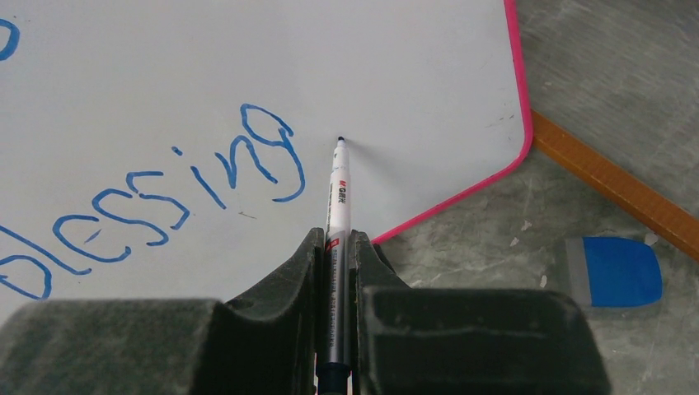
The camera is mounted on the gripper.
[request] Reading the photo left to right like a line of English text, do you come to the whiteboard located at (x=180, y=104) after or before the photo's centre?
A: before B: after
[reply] A
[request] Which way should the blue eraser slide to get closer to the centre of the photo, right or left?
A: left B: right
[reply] A
